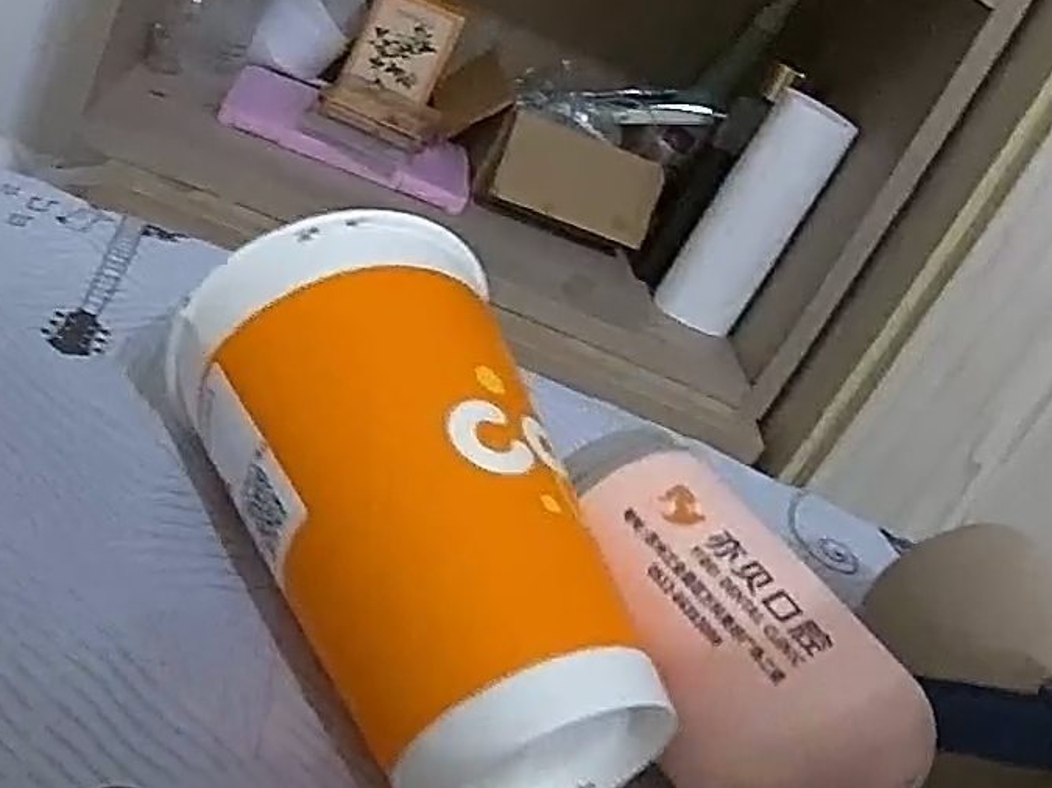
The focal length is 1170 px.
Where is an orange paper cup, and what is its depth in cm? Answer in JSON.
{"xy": [410, 519], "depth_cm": 23.8}
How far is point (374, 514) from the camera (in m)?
0.241
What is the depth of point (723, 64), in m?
0.861
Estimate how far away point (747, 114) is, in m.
0.779
